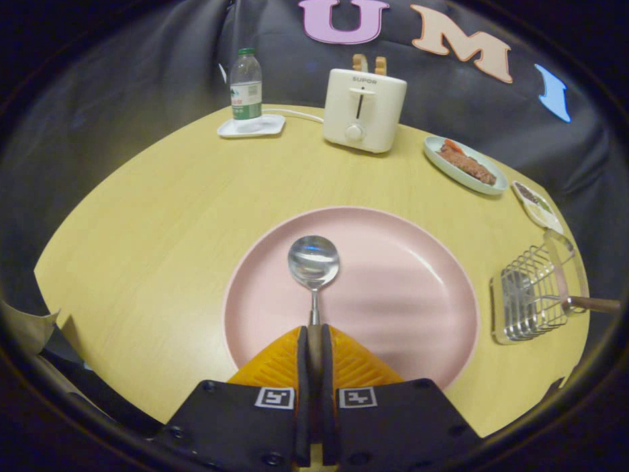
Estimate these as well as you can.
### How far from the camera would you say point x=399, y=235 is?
21.7 centimeters

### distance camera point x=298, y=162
32.9 centimeters

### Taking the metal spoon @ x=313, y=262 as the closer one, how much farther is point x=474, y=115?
25.3 centimeters

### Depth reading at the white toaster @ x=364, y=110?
28.9 centimeters

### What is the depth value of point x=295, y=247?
19.4 centimeters

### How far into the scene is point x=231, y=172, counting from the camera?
30.3 centimeters

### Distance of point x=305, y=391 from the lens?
6.7 centimeters

